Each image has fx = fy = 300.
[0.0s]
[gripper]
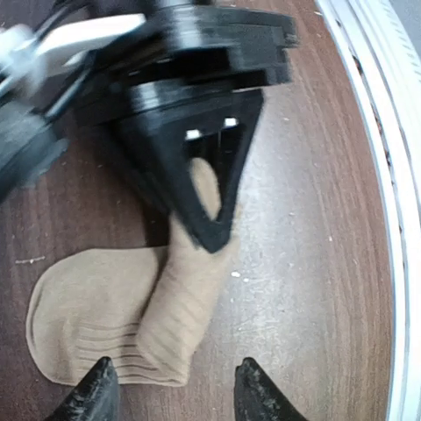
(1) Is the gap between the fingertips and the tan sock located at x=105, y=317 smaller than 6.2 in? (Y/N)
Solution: Y
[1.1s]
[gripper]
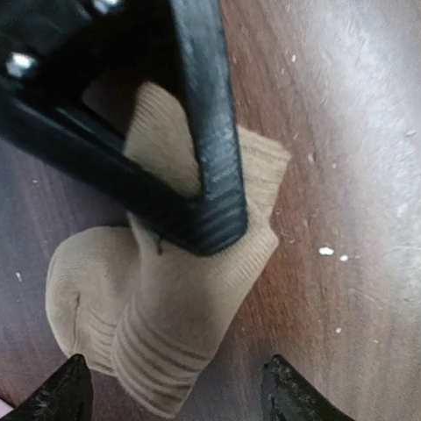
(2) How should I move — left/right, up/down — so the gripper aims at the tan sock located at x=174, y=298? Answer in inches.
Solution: 0.0 in left and 1.3 in up
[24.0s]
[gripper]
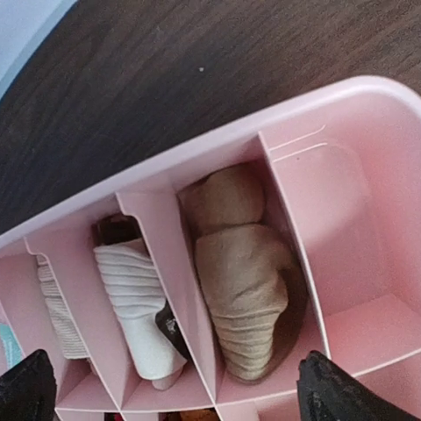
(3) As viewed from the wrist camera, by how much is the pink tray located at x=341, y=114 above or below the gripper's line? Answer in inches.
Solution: 3.3 in up
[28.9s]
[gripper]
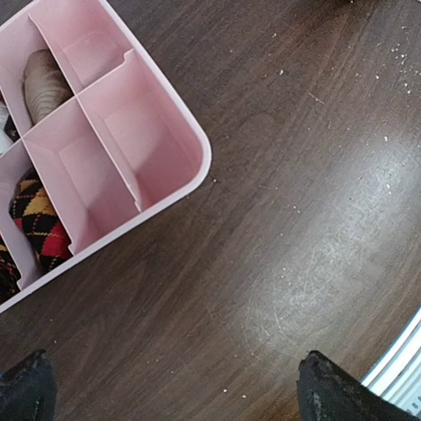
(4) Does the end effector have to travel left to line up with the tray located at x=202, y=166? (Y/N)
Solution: N
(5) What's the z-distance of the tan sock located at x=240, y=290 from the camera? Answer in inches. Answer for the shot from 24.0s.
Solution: 5.4 in
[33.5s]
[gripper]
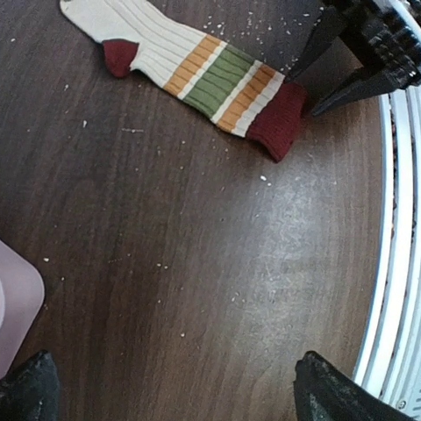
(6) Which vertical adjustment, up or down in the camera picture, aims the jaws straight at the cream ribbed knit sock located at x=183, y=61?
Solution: up
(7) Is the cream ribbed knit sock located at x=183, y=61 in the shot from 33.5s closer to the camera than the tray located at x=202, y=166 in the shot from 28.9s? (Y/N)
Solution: N
